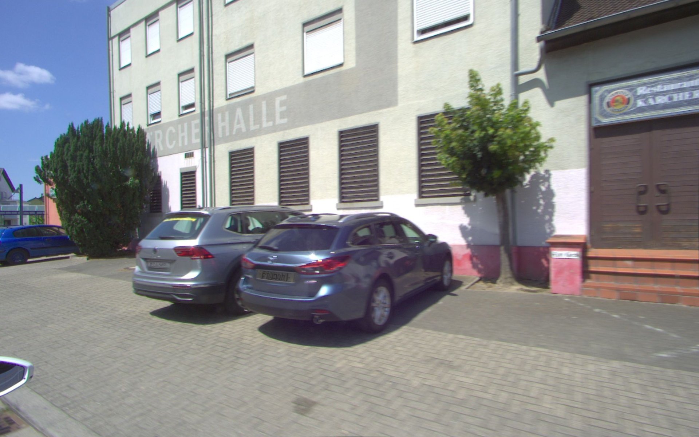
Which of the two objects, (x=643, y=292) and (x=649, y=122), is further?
(x=649, y=122)

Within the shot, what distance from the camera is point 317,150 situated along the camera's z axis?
10.8 metres

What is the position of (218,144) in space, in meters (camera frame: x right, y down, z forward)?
(-4.91, -2.89, 13.38)

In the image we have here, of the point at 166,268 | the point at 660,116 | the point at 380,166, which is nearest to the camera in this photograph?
the point at 166,268

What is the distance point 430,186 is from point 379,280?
5.10 m

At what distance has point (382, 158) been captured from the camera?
9.57 meters

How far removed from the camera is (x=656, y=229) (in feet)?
21.7

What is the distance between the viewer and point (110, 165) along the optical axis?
44.2ft

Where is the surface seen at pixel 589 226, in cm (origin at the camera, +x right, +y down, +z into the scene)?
(477, 3, 711)

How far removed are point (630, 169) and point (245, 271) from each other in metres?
7.25

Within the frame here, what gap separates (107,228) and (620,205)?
16.4 m

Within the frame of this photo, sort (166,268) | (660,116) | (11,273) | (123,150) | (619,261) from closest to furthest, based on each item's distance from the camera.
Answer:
1. (166,268)
2. (619,261)
3. (660,116)
4. (11,273)
5. (123,150)

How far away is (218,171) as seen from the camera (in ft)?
43.8

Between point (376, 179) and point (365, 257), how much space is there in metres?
5.65

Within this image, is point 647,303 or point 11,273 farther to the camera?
point 11,273

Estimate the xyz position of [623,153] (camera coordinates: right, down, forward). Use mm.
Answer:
(5258, -1319, 6869)

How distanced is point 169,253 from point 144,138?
12538mm

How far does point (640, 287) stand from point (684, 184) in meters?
2.31

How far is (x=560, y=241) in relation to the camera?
606 cm

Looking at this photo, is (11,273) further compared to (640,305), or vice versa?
(11,273)

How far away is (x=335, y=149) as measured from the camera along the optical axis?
10445mm

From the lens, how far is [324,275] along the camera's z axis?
12.8 feet

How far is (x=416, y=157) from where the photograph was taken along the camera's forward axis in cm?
910
